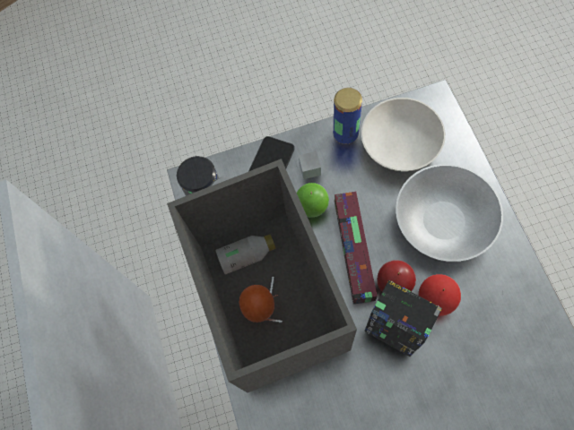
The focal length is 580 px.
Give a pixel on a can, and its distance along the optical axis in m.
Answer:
(346,115), 1.090 m

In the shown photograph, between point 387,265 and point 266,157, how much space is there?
338 mm

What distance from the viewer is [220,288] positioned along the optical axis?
1.104 m

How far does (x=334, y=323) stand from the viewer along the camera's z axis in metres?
1.052

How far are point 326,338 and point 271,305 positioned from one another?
0.210 m

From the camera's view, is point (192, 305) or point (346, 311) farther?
point (192, 305)

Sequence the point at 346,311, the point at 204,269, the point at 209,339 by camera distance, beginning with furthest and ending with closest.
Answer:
the point at 209,339 → the point at 204,269 → the point at 346,311

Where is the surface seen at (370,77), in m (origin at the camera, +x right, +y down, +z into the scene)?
(0.319, -0.525, 2.229)

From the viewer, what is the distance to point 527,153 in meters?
2.076

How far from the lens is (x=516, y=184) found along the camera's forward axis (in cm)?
203.7

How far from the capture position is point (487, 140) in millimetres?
2104

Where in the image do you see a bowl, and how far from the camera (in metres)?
(403, 134), 1.196 metres

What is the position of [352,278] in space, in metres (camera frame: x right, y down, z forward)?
(0.119, 0.115, 1.060)

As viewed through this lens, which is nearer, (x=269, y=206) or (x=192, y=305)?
(x=269, y=206)

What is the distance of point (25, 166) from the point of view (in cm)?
218.4

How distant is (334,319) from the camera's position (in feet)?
3.289

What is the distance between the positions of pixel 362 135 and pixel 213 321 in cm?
50.2

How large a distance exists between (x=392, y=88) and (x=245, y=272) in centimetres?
133.1

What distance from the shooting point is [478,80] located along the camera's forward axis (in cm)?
219.5

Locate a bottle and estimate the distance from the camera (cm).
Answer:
[244,253], 107.5 cm
